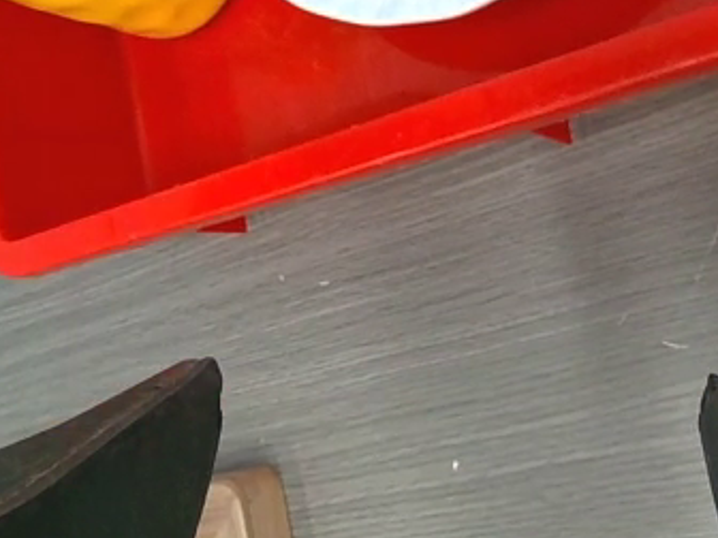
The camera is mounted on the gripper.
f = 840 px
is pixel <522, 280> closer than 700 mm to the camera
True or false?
true
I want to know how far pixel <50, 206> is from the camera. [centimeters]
35.4 cm
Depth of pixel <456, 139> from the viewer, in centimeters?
22.9 cm
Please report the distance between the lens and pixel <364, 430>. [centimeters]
33.7 cm
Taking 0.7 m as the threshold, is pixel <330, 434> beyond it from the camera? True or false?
false
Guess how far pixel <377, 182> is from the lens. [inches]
13.1 in
